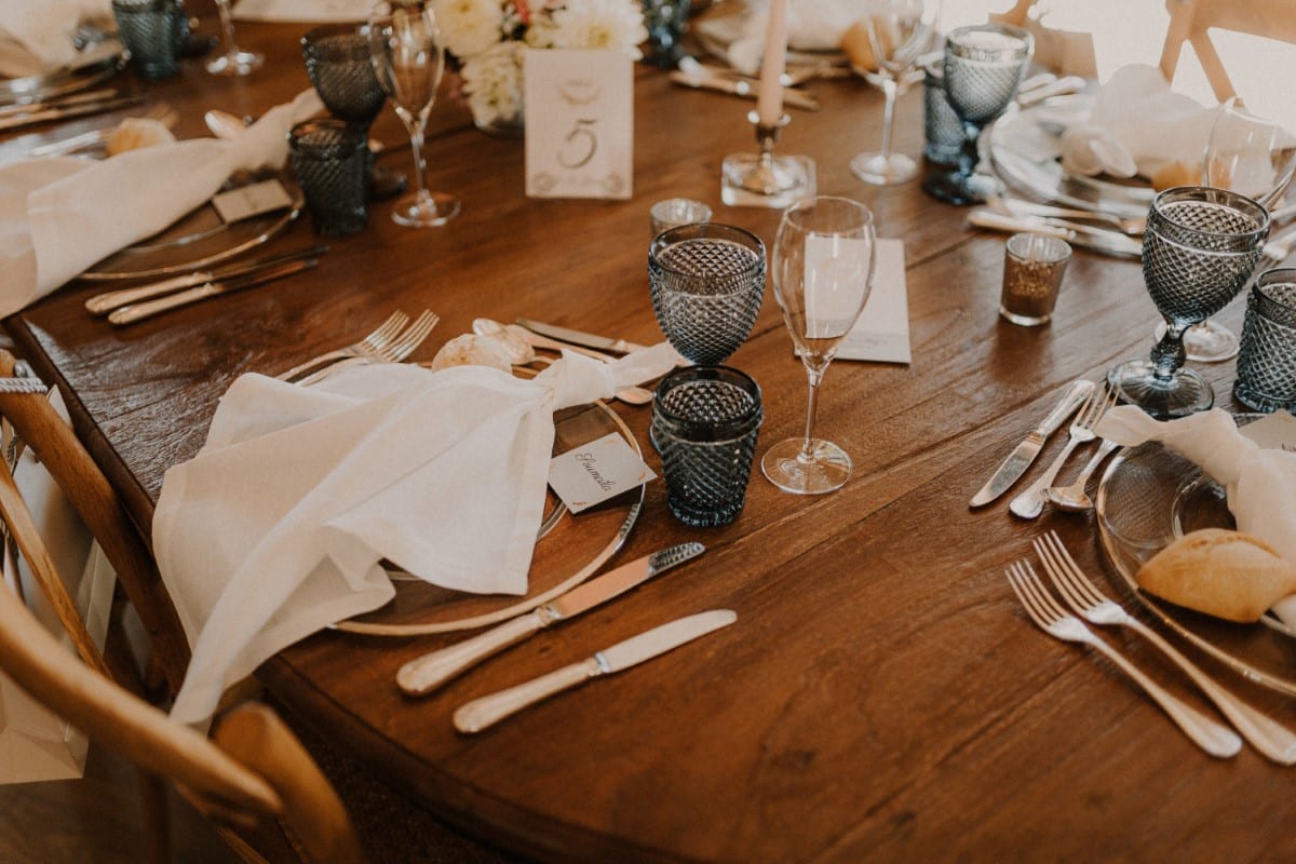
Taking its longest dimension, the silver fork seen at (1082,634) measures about 17.7 cm.
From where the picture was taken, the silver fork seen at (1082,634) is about 99.0 cm away.
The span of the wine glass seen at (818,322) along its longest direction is 19.9 cm.
